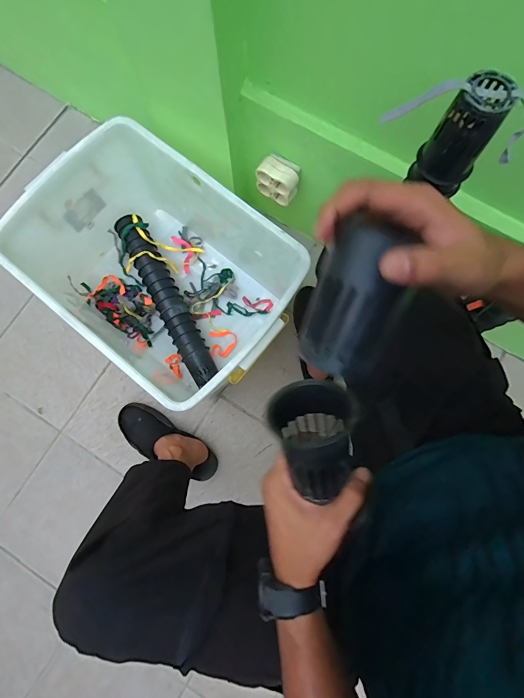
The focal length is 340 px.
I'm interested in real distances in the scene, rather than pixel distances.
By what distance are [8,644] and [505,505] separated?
3.172ft

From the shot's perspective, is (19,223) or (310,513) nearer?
(310,513)

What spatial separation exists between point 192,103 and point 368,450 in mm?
682

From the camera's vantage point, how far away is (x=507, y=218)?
56.8 cm

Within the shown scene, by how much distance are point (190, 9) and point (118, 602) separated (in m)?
0.776

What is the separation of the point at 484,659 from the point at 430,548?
0.352ft

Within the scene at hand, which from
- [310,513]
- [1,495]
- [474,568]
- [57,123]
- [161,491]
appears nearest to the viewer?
[474,568]

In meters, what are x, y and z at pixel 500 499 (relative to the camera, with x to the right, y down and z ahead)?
(0.191, 0.121, 0.269)

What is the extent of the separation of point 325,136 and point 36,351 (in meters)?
0.825

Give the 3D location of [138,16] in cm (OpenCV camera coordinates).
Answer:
(-19.7, -53.1, 53.9)

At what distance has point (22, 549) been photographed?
74.5 centimetres

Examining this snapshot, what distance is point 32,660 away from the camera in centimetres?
68.7

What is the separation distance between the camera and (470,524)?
28.2 cm

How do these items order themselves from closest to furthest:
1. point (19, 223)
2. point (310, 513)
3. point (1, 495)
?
point (310, 513)
point (19, 223)
point (1, 495)

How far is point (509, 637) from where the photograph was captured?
7.63 inches

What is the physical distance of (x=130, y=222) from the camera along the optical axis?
0.838 meters

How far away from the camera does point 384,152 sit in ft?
1.913

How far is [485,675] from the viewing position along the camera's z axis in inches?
7.56

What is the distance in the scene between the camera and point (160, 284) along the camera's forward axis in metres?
0.809

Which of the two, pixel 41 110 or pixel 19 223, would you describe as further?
pixel 41 110

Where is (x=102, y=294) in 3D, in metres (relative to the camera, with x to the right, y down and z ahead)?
(-0.392, -0.133, 0.826)

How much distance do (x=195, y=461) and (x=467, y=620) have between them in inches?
23.47
